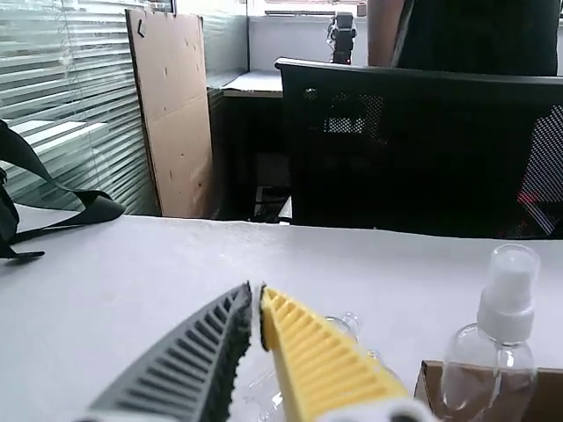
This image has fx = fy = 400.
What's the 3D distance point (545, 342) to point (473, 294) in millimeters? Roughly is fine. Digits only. 62
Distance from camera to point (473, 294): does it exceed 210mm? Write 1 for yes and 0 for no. 1
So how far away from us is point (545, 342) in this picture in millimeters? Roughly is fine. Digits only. 294
